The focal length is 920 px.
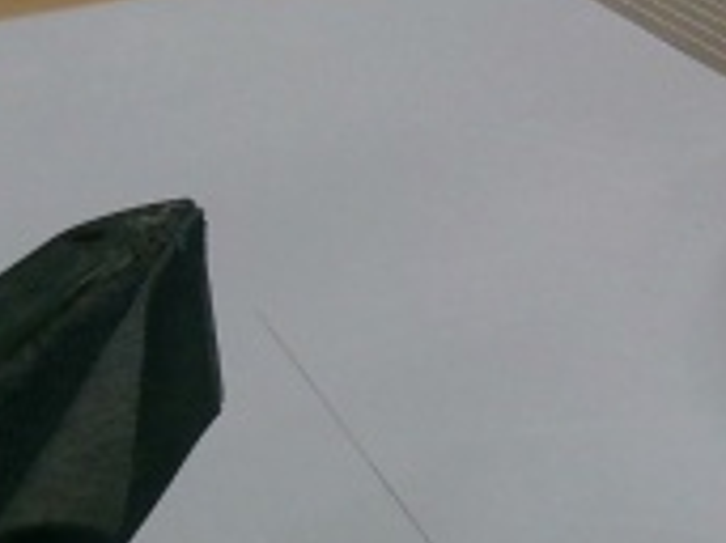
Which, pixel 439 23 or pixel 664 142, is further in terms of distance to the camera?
pixel 439 23

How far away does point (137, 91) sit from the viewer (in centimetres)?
35.3

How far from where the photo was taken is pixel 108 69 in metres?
0.364

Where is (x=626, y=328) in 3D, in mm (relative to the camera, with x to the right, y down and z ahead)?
(72, 16, 249)

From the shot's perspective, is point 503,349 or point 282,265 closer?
point 503,349

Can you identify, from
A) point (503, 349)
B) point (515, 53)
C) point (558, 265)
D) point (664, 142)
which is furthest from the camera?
point (515, 53)

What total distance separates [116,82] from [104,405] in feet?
1.000

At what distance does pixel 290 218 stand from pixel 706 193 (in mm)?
136

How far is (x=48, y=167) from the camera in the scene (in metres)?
0.315

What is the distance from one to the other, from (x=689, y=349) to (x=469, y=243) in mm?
74

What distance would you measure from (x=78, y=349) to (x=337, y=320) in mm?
189

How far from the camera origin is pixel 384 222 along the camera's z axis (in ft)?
0.949

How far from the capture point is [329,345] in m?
0.250

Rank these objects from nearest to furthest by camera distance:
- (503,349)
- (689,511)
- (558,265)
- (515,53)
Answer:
(689,511)
(503,349)
(558,265)
(515,53)

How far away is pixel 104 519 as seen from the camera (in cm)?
7.3

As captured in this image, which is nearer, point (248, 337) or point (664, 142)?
point (248, 337)

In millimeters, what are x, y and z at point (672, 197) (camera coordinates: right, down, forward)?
(103, -24, 295)

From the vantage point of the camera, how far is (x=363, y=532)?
206 mm

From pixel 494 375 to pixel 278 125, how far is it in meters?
0.138

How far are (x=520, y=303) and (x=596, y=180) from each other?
6.9 centimetres

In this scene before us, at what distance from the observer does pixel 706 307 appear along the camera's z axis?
0.833 feet

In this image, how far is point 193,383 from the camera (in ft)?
0.274

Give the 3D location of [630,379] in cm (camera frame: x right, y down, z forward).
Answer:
(6.9, 2.9, 23.4)
